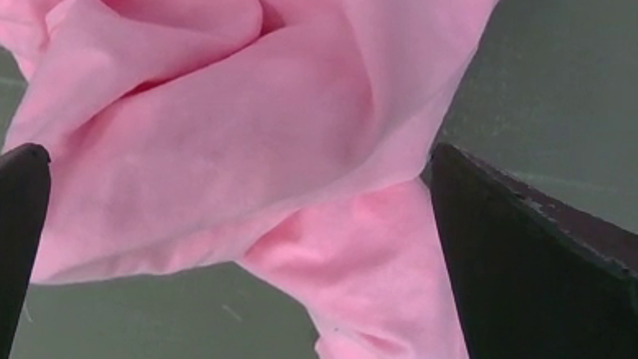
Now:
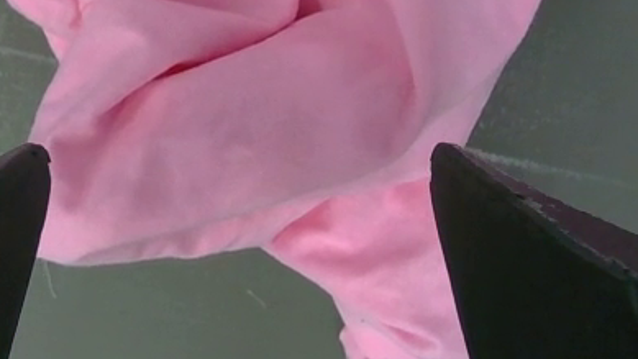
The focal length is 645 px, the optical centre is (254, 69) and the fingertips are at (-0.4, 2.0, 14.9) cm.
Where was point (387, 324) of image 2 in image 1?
[360, 331]
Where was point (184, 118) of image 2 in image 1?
[152, 135]
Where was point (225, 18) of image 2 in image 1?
[190, 37]
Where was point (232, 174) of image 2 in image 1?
[200, 188]
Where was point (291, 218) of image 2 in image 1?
[262, 231]
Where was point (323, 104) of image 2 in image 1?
[287, 116]
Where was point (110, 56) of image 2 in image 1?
[78, 76]
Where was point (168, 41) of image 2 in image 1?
[134, 60]
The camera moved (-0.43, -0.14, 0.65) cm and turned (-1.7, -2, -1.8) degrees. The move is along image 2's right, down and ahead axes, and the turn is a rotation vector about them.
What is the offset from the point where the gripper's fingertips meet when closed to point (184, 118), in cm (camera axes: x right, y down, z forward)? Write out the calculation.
Same point in image 1: (152, 135)
Lens distortion: small
Corrected for the turn = (152, 135) rotated by (1.7, 2, 1.8) degrees = (173, 113)
Shift in x = 173 - 184 = -11 px
Pixels from centre = 173 - 254 = -81 px
Depth = (focal length × move right - pixels from centre × move ahead) / shift = (645 × (-0.43) - (-81) × 0.65) / (-11) = (-277.35 - (-52.65)) / (-11) = -224.7 / (-11) = 20.4 cm
Right of the camera = (x - centre x) × depth / focal length = (184 - 254) × 20.4 / 645 = -2.2 cm
Down from the camera = (y - centre y) × depth / focal length = (118 - 69) × 20.4 / 645 = 1.5 cm
From the fingertips = (right, down, depth) - fingertips = (-2.2, 1.5, 20.4) - (-0.4, 2.0, 14.9) = (-1.8, -0.5, 5.5) cm
Between the fingers? no
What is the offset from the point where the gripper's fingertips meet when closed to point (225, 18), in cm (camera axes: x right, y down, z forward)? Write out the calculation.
Same point in image 1: (190, 37)
Lens distortion: small
Corrected for the turn = (190, 37) rotated by (1.7, 2, 1.8) degrees = (214, 16)
Shift in x = 214 - 225 = -11 px
Pixels from centre = 214 - 254 = -40 px
Depth = (focal length × move right - pixels from centre × move ahead) / shift = (645 × (-0.43) - (-40) × 0.65) / (-11) = (-277.35 - (-26)) / (-11) = -251.35 / (-11) = 22.8 cm
Right of the camera = (x - centre x) × depth / focal length = (225 - 254) × 22.8 / 645 = -1.0 cm
Down from the camera = (y - centre y) × depth / focal length = (18 - 69) × 22.8 / 645 = -1.8 cm
From the fingertips = (right, down, depth) - fingertips = (-1.0, -1.8, 22.8) - (-0.4, 2.0, 14.9) = (-0.6, -3.8, 7.9) cm
Between the fingers? no
